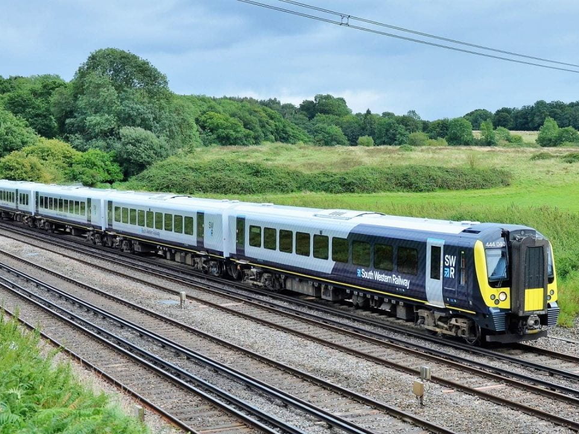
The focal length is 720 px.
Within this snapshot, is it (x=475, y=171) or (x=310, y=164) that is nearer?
(x=475, y=171)

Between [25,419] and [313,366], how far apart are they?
23.0ft

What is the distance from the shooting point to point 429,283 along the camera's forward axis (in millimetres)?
17127

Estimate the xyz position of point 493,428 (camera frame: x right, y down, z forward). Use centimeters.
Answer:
(317, 329, 1124)

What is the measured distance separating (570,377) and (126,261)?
21.5 m

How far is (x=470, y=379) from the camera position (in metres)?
13.9

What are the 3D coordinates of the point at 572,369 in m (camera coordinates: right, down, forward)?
(5.77, 3.11, 14.79)

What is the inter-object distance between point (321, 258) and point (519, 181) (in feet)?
108

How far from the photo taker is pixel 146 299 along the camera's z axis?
22735 millimetres

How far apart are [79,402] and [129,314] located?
10.5 metres

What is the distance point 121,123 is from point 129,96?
308 cm

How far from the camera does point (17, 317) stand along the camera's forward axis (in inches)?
597

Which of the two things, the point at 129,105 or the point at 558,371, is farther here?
the point at 129,105

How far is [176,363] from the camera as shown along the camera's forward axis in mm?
15280

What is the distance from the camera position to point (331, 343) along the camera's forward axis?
653 inches

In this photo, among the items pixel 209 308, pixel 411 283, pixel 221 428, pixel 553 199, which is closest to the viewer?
pixel 221 428

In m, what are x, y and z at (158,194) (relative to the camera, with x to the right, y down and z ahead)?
(-6.11, -1.03, 33.63)

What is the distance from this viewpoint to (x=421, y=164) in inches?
2217

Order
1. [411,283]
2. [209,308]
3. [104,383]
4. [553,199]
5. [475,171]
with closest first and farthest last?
[104,383] < [411,283] < [209,308] < [553,199] < [475,171]

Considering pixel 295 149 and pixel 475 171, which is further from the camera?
pixel 295 149

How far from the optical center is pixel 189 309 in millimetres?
21195

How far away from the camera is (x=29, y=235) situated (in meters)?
42.4

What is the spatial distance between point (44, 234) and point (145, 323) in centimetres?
2717
